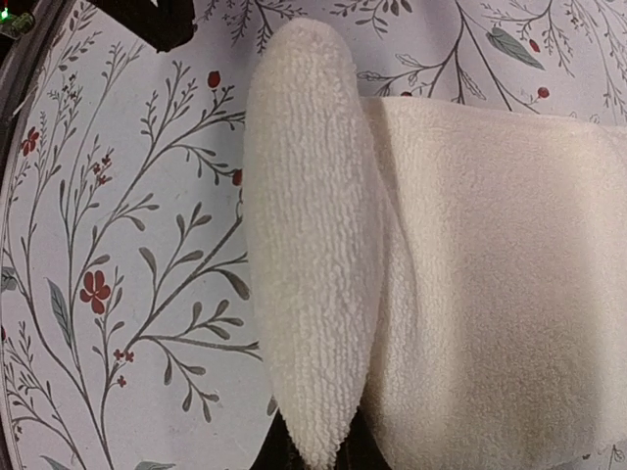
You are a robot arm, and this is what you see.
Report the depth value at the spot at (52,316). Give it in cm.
10.6 centimeters

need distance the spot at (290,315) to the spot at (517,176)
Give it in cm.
9.1 centimeters

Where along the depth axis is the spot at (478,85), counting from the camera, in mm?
121 millimeters

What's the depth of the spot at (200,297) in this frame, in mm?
107 millimeters

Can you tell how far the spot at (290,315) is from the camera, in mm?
71 millimeters

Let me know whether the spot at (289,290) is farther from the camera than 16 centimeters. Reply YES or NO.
NO

